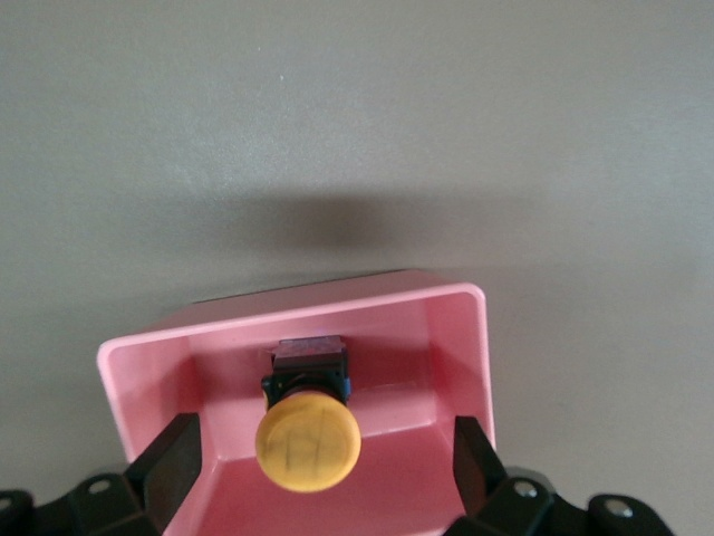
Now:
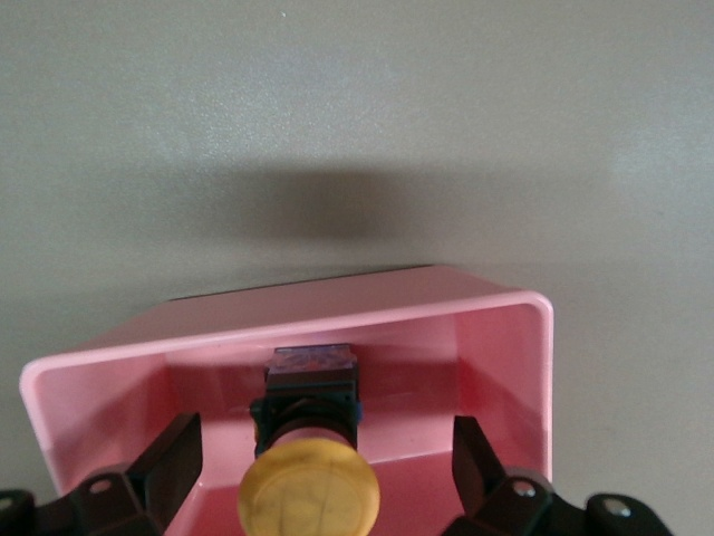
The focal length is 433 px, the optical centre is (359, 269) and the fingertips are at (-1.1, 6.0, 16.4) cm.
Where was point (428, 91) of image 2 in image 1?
[397, 131]
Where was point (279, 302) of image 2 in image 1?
[282, 298]
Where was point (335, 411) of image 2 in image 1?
[327, 381]
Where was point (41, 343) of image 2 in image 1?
[92, 340]
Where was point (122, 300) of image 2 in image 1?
[155, 304]
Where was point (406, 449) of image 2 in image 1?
[391, 424]
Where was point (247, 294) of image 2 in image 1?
[256, 295]
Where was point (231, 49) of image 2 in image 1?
[241, 104]
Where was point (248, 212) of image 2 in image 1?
[256, 230]
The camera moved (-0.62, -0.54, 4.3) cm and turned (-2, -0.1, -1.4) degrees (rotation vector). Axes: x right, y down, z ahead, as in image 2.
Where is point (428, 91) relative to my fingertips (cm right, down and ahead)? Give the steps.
Match in image 1: (397, 131)
Lens distortion: small
With the camera's turn undone = (397, 131) rotated by (2, 0.1, 1.4) degrees = (402, 115)
Parallax in x = 402 − 428 = -26 px
Pixels from centre = 402 − 359 = 43 px
Depth = (focal length × move right − pixels from centre × move ahead) ÷ parallax = (433 × (-0.62) − 43 × 4.3) ÷ (-26) = (-268.46 − 184.9) ÷ (-26) = -453.36 ÷ (-26) = 17.4 cm
Right of the camera = (x − centre x) × depth ÷ focal length = (428 − 359) × 17.4 ÷ 433 = 2.8 cm
Down from the camera = (y − centre y) × depth ÷ focal length = (91 − 269) × 17.4 ÷ 433 = -7.2 cm
Offset = (right, down, depth) − fingertips = (2.8, -7.2, 17.4) − (-1.1, 6.0, 16.4) = (3.9, -13.2, 1.0) cm
Between the fingers? no
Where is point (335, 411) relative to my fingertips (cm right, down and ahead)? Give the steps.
Match in image 1: (327, 381)
Lens distortion: small
With the camera's turn undone = (327, 381) rotated by (2, 0.1, 1.4) degrees = (326, 364)
Parallax in y = 364 − 411 = -47 px
Pixels from centre = 364 − 269 = 95 px
Depth = (focal length × move down − pixels from centre × move ahead) ÷ parallax = (433 × (-0.54) − 95 × 4.3) ÷ (-47) = (-233.82 − 408.5) ÷ (-47) = -642.32 ÷ (-47) = 13.7 cm
Right of the camera = (x − centre x) × depth ÷ focal length = (335 − 359) × 13.7 ÷ 433 = -0.8 cm
Down from the camera = (y − centre y) × depth ÷ focal length = (411 − 269) × 13.7 ÷ 433 = 4.5 cm
Offset = (right, down, depth) − fingertips = (-0.8, 4.5, 13.7) − (-1.1, 6.0, 16.4) = (0.3, -1.5, -2.7) cm
Between the fingers? maybe
